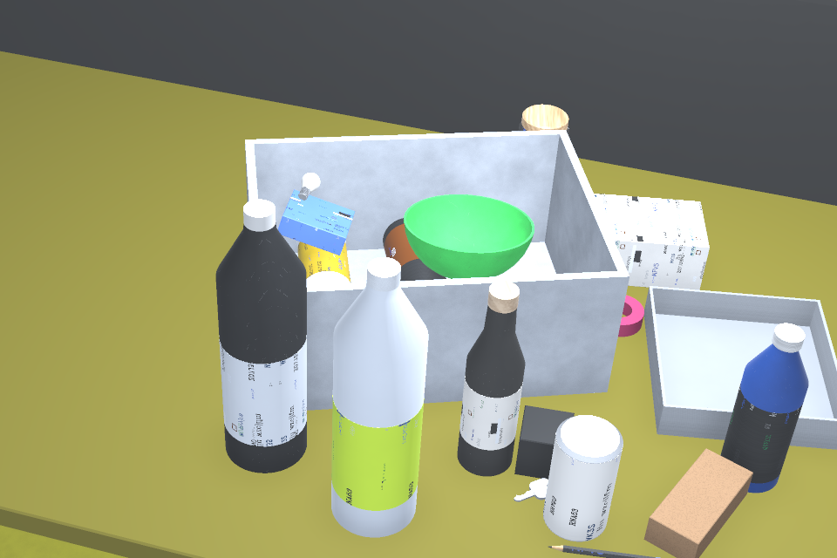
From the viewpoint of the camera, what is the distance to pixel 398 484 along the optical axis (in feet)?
4.145

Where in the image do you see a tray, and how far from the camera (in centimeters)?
(717,355), 154.7 centimeters

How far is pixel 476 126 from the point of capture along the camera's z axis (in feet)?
6.403

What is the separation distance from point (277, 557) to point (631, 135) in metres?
0.906

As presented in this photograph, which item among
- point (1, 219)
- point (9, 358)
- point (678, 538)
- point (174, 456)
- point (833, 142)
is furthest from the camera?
point (833, 142)

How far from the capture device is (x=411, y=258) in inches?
60.80

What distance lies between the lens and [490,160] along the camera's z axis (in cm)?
161.9

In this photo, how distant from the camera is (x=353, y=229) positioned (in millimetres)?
1655

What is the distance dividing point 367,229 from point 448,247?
13.8 centimetres

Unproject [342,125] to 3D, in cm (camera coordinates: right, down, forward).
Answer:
(-11.4, -23.0, 192.3)

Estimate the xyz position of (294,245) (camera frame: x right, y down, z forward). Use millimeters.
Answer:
(-160, -43, 1657)

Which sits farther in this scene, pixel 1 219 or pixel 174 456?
pixel 1 219

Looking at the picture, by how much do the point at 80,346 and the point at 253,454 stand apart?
29.2 cm

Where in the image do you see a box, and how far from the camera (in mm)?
[698, 506], 1311 mm

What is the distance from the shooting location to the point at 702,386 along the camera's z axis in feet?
4.927

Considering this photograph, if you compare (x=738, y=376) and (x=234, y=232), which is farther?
(x=234, y=232)

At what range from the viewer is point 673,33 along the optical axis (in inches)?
70.08

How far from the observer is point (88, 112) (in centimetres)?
191.4

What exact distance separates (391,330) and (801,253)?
0.790m
